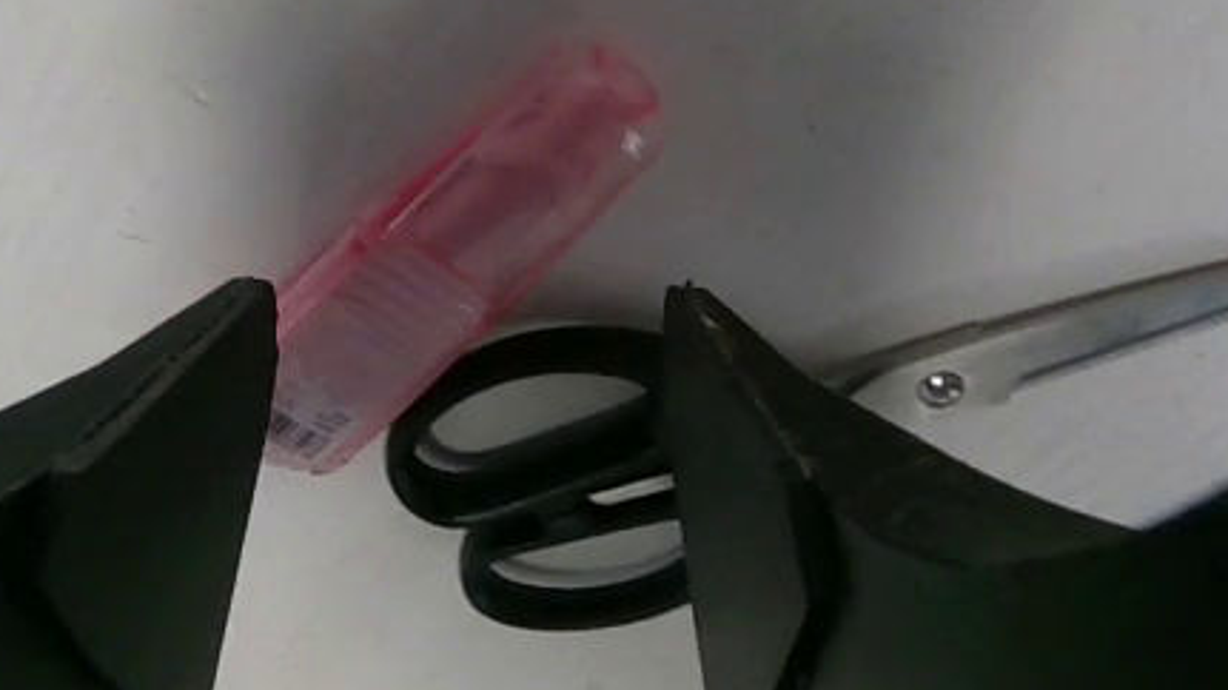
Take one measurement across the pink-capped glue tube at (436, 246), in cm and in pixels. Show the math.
Real span ≈ 2.4 cm
Opposite edges: (391, 197), (502, 316)
Apparent span = √((502 − 391)² + (316 − 197)²) = 163 px
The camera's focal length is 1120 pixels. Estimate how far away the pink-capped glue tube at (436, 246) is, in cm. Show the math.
Depth = focal length × real span / apparent span = 1120 × 2.4 / 163 = 16.5 cm
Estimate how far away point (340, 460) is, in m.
0.176
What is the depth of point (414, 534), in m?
0.200
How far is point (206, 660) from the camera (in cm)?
11.9
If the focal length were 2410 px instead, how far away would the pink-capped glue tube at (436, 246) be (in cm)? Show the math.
Depth = focal length × real span / apparent span = 2410 × 2.4 / 163 = 35.5 cm
